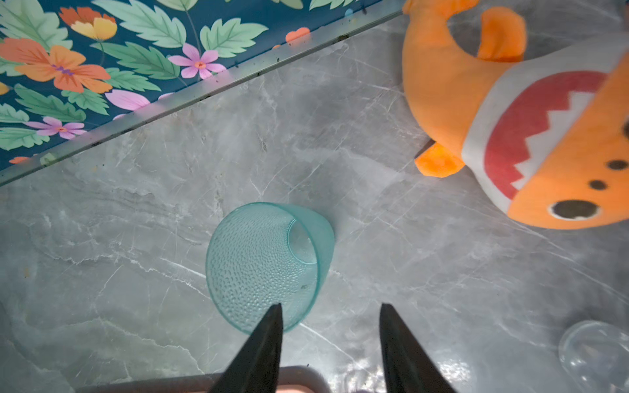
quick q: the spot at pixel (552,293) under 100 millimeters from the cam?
No.

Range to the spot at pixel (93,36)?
Maybe 21.9 centimeters.

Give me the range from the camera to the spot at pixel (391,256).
23.5 centimeters from the camera.

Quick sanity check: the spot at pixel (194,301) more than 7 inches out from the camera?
Yes.

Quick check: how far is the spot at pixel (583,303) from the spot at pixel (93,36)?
About 52.4 centimeters apart.

